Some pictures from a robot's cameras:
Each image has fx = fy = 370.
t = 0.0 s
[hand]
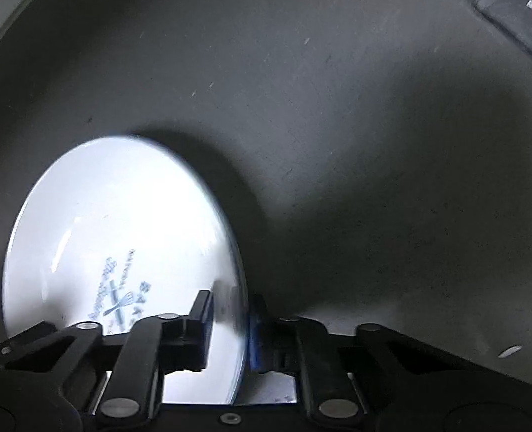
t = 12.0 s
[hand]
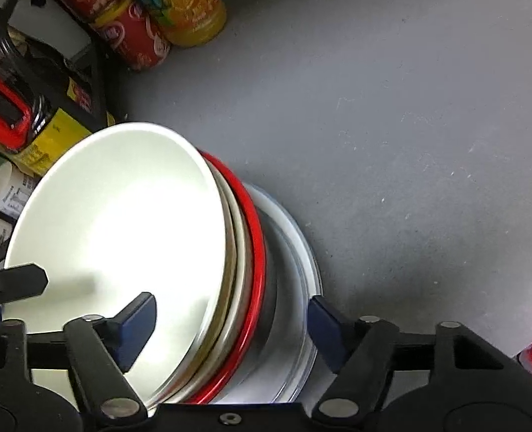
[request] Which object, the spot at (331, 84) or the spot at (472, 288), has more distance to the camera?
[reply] The spot at (331, 84)
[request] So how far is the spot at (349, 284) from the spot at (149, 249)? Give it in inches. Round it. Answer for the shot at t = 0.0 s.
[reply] About 4 inches
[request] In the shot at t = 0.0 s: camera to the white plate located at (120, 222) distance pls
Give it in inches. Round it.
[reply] About 7 inches
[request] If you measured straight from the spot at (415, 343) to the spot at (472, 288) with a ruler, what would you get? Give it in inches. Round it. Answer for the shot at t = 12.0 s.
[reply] About 7 inches
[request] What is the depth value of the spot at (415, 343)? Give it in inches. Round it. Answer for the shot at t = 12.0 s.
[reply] About 3 inches
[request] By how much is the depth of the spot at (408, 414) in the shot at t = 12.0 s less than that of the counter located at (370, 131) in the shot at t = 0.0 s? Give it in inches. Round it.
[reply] 4 inches
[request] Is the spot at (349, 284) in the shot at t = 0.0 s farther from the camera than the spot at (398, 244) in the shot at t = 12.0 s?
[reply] Nope
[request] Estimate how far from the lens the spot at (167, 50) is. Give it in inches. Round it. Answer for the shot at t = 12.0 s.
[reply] About 16 inches
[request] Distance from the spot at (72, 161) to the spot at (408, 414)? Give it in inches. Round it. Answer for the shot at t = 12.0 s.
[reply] About 7 inches
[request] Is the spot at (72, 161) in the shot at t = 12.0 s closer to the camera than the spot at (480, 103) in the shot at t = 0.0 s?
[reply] Nope
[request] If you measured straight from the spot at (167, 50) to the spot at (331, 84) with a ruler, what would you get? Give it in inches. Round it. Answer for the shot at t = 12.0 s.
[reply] About 8 inches
